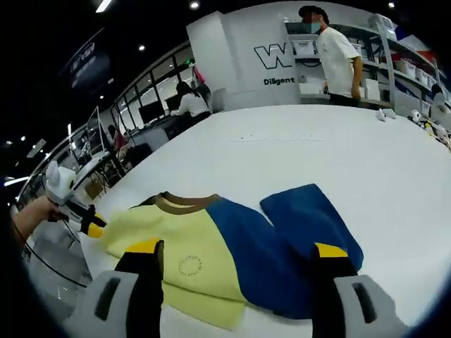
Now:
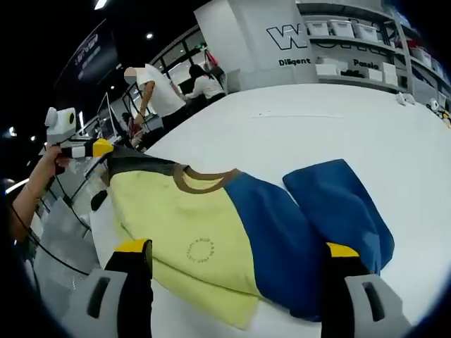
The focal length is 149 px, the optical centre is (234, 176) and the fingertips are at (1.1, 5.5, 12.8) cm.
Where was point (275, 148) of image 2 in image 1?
[253, 174]
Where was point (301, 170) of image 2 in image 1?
[276, 195]
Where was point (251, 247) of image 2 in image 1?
[234, 261]
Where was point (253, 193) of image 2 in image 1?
[233, 216]
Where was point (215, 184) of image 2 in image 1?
[198, 207]
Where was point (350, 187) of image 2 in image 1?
[321, 209]
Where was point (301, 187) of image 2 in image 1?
[276, 210]
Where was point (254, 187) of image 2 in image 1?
[234, 210]
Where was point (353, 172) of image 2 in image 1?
[324, 195]
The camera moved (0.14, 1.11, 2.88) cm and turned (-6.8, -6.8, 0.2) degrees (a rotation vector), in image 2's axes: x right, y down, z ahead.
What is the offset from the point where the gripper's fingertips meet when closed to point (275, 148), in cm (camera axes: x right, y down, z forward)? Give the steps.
Same point in image 1: (253, 174)
Lens distortion: small
Corrected for the turn = (253, 174) rotated by (6.8, 6.8, -0.2) degrees = (272, 156)
Parallax in y = 156 - 148 = 8 px, too small to triangulate
Depth ≈ 27.5 cm
Right of the camera ≈ 7.9 cm
Down from the camera ≈ -5.3 cm
Offset = (right, down, depth) - fingertips = (7.9, -5.3, 27.5) - (1.1, 5.5, 12.8) = (6.8, -10.8, 14.7) cm
If I closed now, would that point be between the fingertips? no
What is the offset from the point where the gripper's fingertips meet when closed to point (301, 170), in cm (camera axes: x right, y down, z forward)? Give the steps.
Same point in image 1: (276, 195)
Lens distortion: small
Corrected for the turn = (276, 195) rotated by (6.8, 6.8, -0.2) degrees = (295, 177)
Parallax in y = 177 - 170 = 7 px, too small to triangulate
Depth ≈ 19.3 cm
Right of the camera ≈ 9.4 cm
Down from the camera ≈ -0.8 cm
Offset = (right, down, depth) - fingertips = (9.4, -0.8, 19.3) - (1.1, 5.5, 12.8) = (8.3, -6.3, 6.5) cm
If I closed now, would that point be between the fingertips? no
